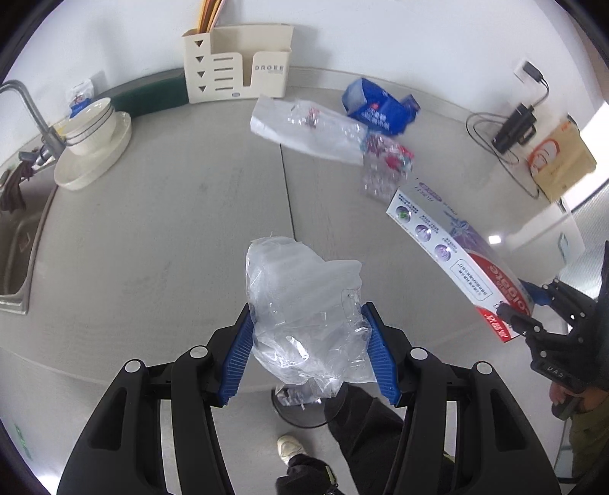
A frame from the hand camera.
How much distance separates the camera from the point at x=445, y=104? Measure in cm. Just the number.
52.5

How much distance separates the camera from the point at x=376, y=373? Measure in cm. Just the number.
8.3

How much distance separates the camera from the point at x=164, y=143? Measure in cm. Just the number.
33.3

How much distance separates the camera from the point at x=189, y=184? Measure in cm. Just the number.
30.5

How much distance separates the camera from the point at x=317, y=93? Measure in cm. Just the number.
46.0

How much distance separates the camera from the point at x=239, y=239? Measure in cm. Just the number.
28.2

